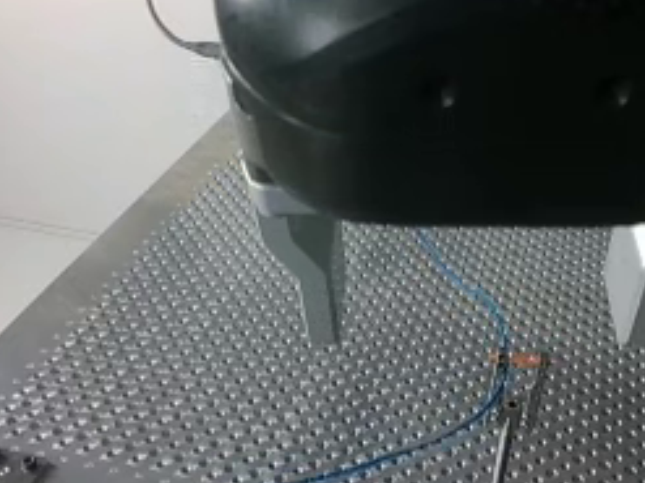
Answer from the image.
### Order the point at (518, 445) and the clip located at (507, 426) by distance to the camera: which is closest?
The clip located at (507, 426)

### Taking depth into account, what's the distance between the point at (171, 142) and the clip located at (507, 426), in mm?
1459 millimetres

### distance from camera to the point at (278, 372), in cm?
69.4 centimetres

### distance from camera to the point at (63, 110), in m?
1.886 metres

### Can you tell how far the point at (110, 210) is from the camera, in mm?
2012 millimetres

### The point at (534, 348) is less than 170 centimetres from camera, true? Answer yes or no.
Yes

